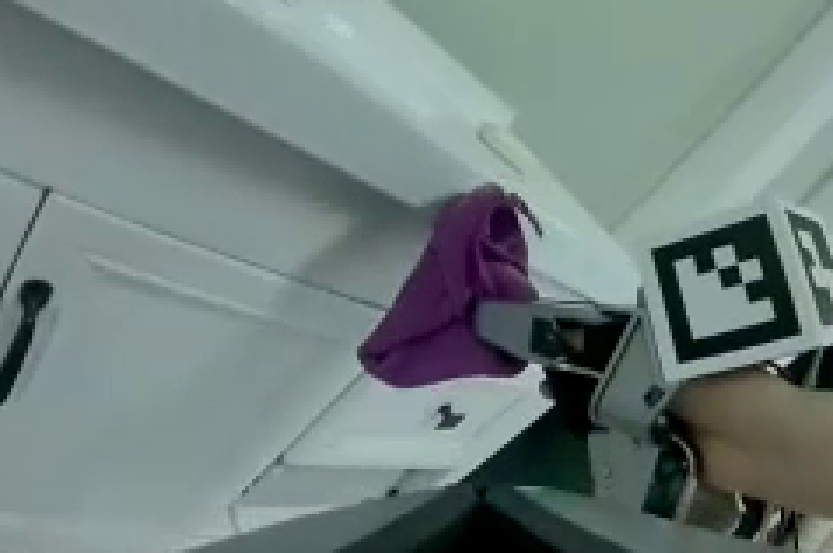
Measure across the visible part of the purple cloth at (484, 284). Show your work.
Physical span ~ 12.9 cm
Endpoints: (427, 383), (527, 210)
Span in pixels = sqrt((527 - 427)**2 + (383 - 210)**2) = 200 px
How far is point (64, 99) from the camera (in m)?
0.213
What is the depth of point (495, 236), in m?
0.329
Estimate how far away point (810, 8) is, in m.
1.451
